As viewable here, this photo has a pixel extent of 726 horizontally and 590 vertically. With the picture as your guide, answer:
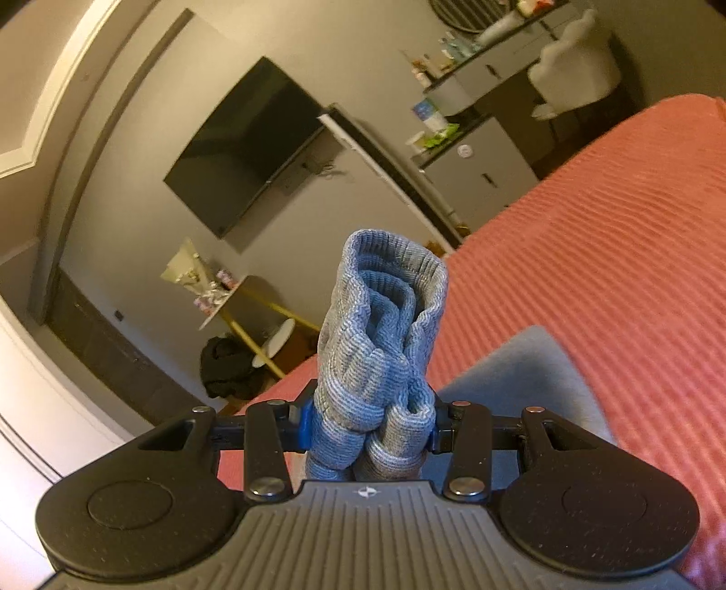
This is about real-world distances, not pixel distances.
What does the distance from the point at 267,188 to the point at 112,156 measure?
1.339m

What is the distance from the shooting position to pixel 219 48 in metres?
1.429

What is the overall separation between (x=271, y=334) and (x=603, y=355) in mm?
2157

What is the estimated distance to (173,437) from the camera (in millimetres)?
76

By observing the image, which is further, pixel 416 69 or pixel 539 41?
pixel 416 69

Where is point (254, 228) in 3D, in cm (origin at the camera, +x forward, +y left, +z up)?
(204.0, 72.3, 52.4)

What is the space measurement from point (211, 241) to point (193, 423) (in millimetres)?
2291

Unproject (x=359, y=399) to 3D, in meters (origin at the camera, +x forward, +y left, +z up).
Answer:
(0.098, 0.003, -0.026)

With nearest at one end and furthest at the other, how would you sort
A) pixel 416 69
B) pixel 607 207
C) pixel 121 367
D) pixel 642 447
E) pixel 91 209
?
pixel 642 447
pixel 607 207
pixel 416 69
pixel 91 209
pixel 121 367

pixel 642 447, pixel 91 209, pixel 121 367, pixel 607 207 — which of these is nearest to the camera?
pixel 642 447

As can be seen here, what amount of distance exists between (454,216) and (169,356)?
2.495 meters

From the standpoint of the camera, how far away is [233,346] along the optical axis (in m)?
2.135

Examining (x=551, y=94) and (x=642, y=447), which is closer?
(x=642, y=447)

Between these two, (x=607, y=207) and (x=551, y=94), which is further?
(x=551, y=94)

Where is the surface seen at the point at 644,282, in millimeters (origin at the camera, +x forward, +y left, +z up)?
(271, -287, 30)

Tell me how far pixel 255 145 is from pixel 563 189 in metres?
1.737

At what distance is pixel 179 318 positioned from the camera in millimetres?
2368

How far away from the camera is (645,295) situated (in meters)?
0.262

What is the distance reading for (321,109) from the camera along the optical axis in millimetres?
1604

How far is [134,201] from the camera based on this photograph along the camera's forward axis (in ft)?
6.406

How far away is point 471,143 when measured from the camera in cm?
130.5

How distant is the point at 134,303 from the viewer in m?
2.367

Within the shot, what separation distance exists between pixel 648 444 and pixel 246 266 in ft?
7.462
